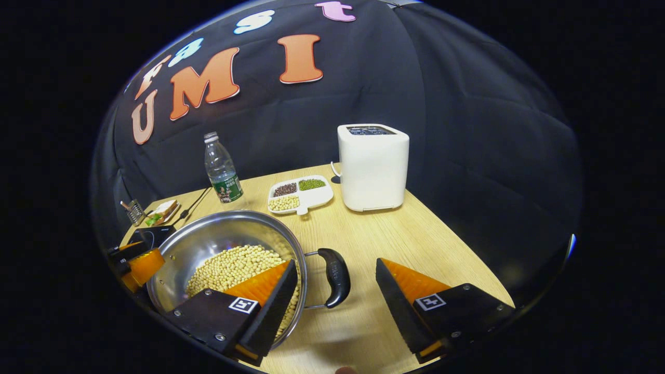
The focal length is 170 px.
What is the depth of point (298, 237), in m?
0.275
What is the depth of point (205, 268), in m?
0.182
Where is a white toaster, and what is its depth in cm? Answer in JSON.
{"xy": [372, 143], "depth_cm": 24.8}
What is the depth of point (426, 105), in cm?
56.2
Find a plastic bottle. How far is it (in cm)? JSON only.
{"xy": [220, 169], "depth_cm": 26.9}
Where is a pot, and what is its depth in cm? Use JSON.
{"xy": [225, 230], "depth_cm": 23.0}
